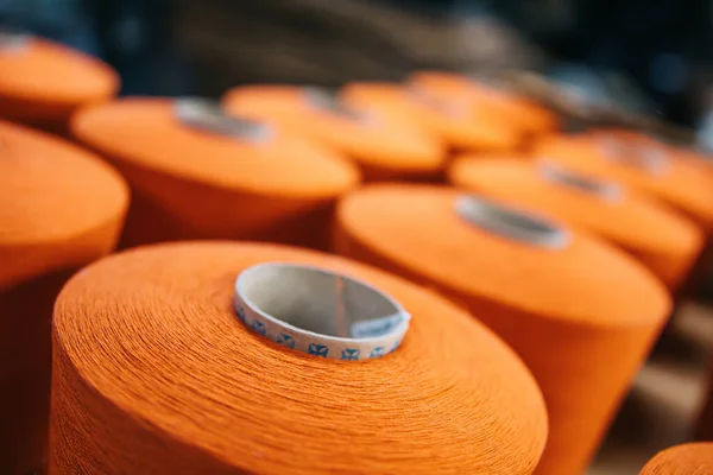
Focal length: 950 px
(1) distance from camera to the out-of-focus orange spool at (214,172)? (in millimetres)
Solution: 576
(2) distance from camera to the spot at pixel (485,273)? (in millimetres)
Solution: 528
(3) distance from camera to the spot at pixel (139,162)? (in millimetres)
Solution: 570
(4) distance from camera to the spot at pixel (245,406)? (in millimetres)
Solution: 359
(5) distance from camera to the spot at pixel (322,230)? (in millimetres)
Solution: 640
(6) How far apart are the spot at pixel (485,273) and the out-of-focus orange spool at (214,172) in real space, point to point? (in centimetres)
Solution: 17.5
